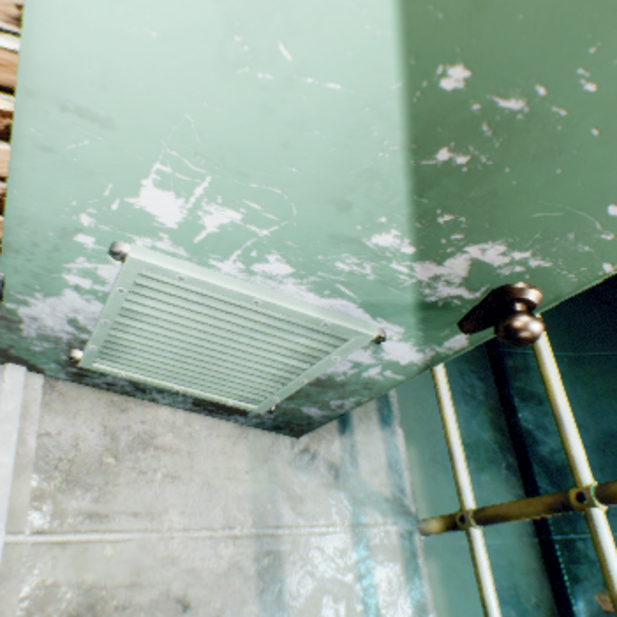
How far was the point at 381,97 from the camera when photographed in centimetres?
79

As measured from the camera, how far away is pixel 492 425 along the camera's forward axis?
4030 millimetres

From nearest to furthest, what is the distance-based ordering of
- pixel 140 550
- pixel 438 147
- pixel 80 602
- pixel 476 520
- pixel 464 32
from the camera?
pixel 464 32, pixel 438 147, pixel 80 602, pixel 140 550, pixel 476 520

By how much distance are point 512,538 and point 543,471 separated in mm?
501

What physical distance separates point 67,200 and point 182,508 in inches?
45.2

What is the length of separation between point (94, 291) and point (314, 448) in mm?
1134

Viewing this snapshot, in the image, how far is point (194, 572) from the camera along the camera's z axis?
172 centimetres

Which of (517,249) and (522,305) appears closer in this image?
(517,249)

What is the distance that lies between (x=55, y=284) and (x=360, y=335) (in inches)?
28.2

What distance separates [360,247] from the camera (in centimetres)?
108

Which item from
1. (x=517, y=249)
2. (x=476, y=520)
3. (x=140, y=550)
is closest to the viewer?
(x=517, y=249)

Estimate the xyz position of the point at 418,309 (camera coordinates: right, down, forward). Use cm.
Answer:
(23, 0, 126)

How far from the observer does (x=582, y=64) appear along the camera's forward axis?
2.42 feet

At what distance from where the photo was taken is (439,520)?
82.4 inches

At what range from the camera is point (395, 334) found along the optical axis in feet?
4.47

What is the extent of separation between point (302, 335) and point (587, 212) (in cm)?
65

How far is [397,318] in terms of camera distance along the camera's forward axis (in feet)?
4.26

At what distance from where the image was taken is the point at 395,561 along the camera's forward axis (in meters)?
2.08

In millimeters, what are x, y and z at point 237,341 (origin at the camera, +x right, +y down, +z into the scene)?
(-184, 81, 1397)

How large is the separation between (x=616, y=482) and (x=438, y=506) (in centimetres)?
207

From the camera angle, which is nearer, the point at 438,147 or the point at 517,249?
the point at 438,147

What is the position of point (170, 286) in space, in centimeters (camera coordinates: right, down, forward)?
(-31, -5, 121)

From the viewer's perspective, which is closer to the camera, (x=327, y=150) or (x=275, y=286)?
(x=327, y=150)
